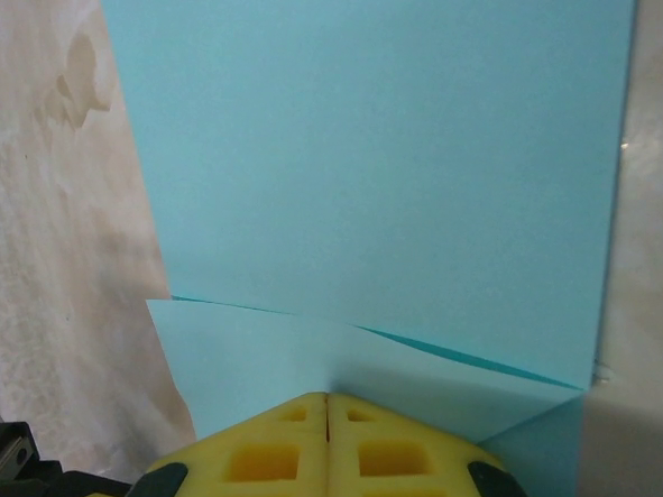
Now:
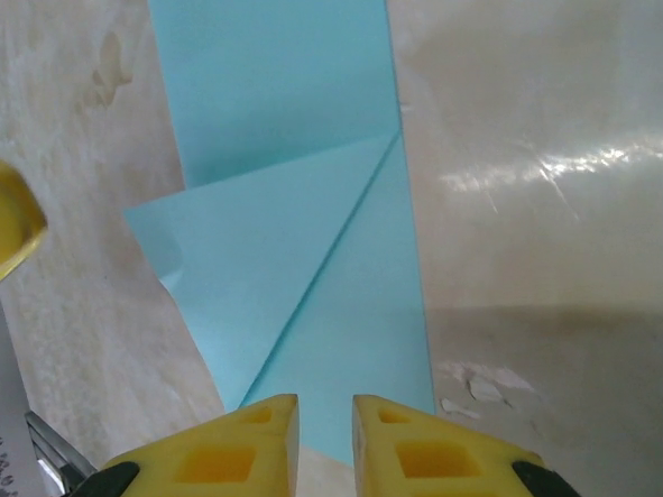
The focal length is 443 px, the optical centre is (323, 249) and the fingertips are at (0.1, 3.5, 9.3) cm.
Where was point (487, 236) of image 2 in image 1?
out of view
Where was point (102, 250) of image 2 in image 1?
[64, 288]
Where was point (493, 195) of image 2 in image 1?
out of view
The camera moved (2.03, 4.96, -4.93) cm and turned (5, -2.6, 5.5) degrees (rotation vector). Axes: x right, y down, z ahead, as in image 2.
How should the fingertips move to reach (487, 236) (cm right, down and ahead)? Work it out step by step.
Same point in image 1: out of view, so can't triangulate
Depth by eye ≈ 9.6 cm
Right of the camera = (x - centre x) × depth / focal length = (487 - 323) × 9.6 / 443 = 3.6 cm
Down from the camera = (y - centre y) × depth / focal length = (236 - 249) × 9.6 / 443 = -0.3 cm
Offset = (right, down, depth) - fingertips = (3.6, -0.3, 9.6) - (0.1, 3.5, 9.3) = (3.5, -3.8, 0.3) cm
Would closing now pinch that exact spot? no
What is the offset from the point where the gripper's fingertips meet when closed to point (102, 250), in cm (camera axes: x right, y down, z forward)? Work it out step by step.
Same point in image 1: (64, 288)
Lens distortion: small
Without the rotation = (64, 288) rotated by (-5, 2.6, -5.5) degrees = (94, 349)
Disparity in y = 349 - 250 = 99 px
Pixels from centre = 349 - 249 = 100 px
Depth = (focal length × move down - pixels from centre × move ahead) / disparity = (443 × 4.96 - 100 × (-4.93)) / 99 = (2197.28 - (-493)) / 99 = 2690.28 / 99 = 27.2 cm
Right of the camera = (x - centre x) × depth / focal length = (102 - 323) × 27.2 / 443 = -13.6 cm
Down from the camera = (y - centre y) × depth / focal length = (250 - 249) × 27.2 / 443 = 0.1 cm
Offset = (right, down, depth) - fingertips = (-13.6, 0.1, 27.2) - (0.1, 3.5, 9.3) = (-13.7, -3.4, 17.9) cm
Would closing now pinch that exact spot? no
